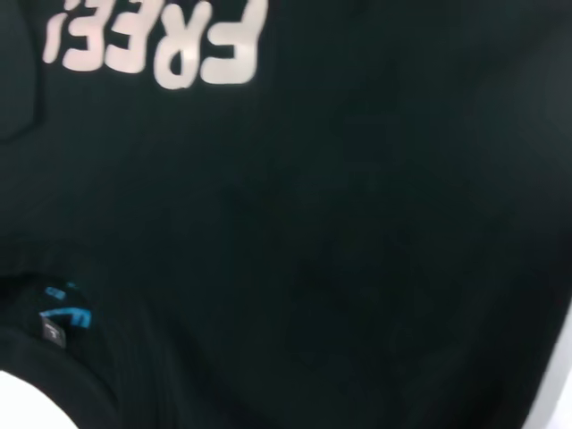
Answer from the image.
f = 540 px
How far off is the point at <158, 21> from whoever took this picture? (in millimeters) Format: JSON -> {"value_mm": 317}
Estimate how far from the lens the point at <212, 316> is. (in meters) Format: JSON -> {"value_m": 0.259}
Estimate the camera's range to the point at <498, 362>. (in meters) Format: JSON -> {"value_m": 0.196}
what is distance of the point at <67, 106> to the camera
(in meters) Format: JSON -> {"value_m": 0.344}
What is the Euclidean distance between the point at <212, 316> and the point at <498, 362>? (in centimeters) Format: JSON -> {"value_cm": 12.8}
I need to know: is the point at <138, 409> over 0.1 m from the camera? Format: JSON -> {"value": true}
